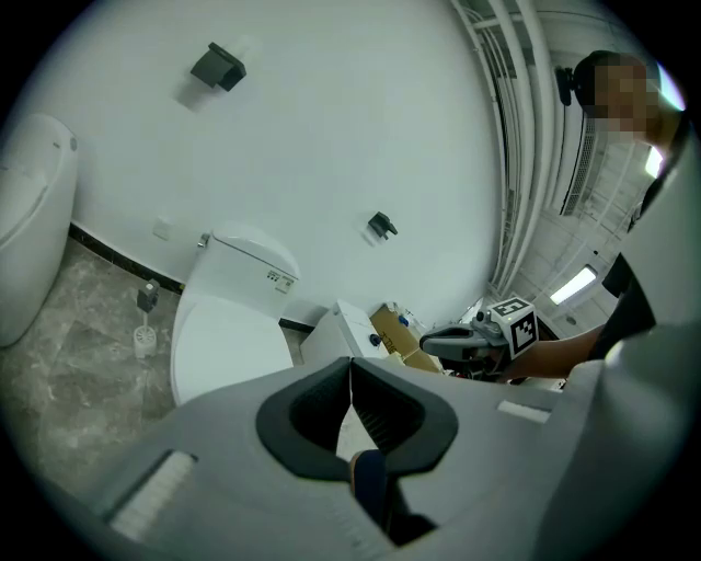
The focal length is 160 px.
### I'd like the distance from the camera to point (266, 305).
Options: 2.008 m | 3.538 m | 0.647 m | 1.140 m
0.647 m

### How much deeper does point (486, 278) sit in the image than point (319, 216)?
Options: 17.363 m | 4.462 m | 8.802 m | 2.262 m
2.262 m

### Is point (309, 294) more in the foreground than point (241, 357)?
Options: Yes | No
No

### What's the distance to point (370, 242) from the camera position?
Options: 0.577 m | 1.151 m | 0.290 m | 2.293 m
1.151 m

### Depth of point (435, 152) from the viewer?
Options: 0.589 m | 0.902 m | 0.385 m
0.902 m

